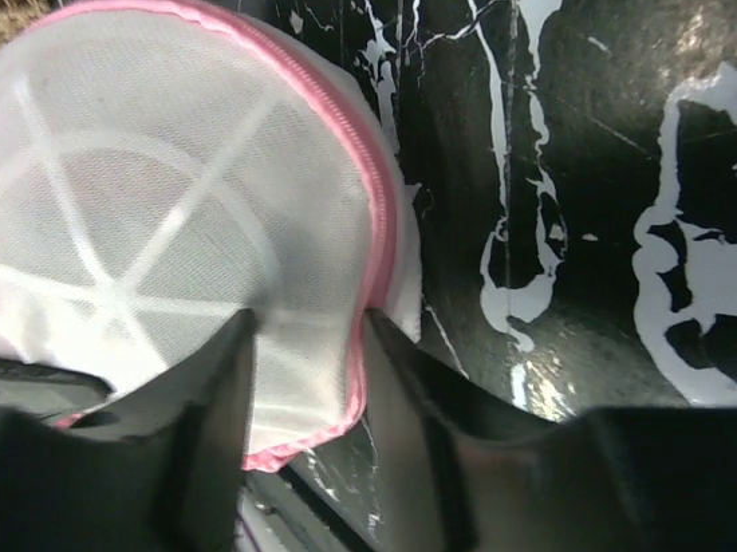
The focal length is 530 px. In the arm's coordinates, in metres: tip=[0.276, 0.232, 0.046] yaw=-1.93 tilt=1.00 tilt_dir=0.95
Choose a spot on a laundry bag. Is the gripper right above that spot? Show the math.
Laundry bag: at (154, 168)
Where the gripper would land: (397, 273)
Gap right in the picture ~ -0.028 m
Gap up in the picture ~ 0.043 m
Picture right, in the arm's axes = (cos(yaw), sin(yaw)) = (cos(-1.93), sin(-1.93)) = (-0.352, -0.936)
Picture up, in the arm's axes = (-sin(yaw), cos(yaw)) = (0.936, -0.352)
Move = gap right * picture right + gap up * picture up = -0.028 * (-0.352, -0.936) + 0.043 * (0.936, -0.352) = (0.050, 0.011) m
New position = tip + move = (0.276, 0.232) + (0.050, 0.011) = (0.326, 0.243) m
Length of the move = sqrt(0.050**2 + 0.011**2) = 0.051 m
Lined up (within 0.02 m)? 0.051 >= 0.02, so no
